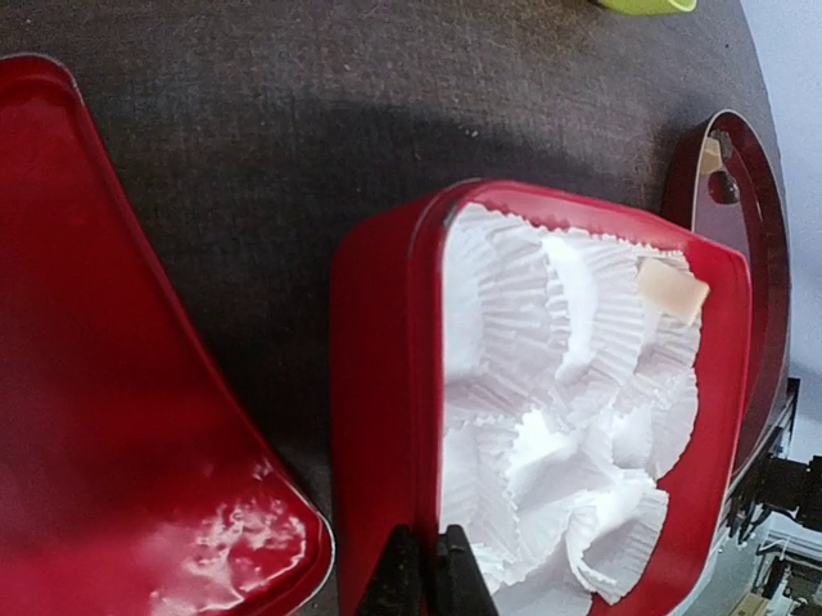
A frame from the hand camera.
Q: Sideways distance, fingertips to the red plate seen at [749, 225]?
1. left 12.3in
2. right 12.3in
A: 2
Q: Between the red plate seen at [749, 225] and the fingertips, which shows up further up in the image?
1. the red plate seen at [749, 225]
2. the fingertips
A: 1
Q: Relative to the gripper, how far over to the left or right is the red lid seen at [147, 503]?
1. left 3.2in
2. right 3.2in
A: 1
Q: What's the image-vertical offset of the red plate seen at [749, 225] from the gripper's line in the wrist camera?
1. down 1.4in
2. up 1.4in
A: 2
